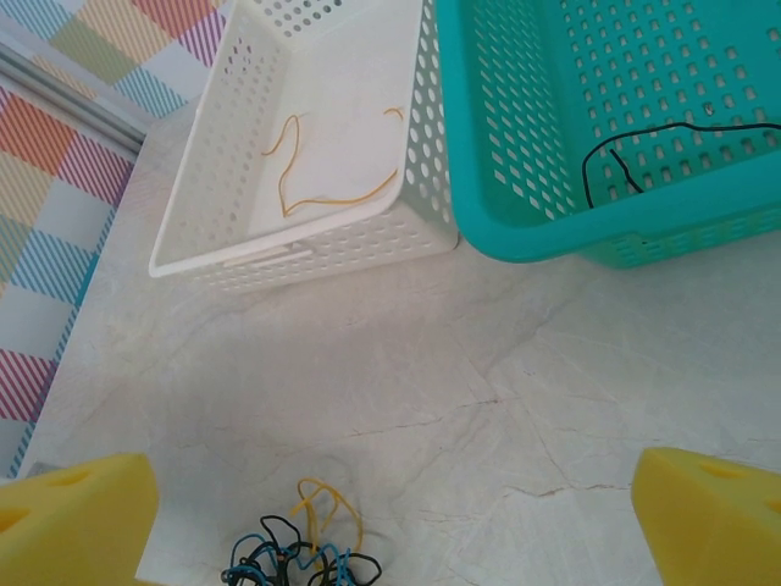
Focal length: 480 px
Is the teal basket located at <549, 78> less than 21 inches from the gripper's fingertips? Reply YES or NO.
YES
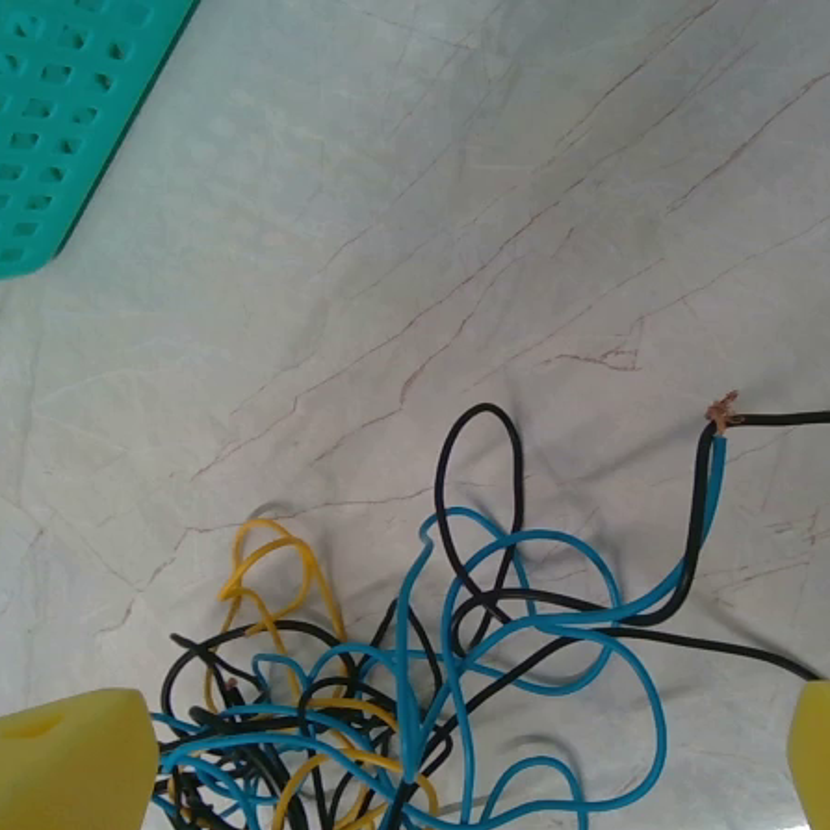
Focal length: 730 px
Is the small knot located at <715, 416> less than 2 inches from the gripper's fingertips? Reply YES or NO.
NO
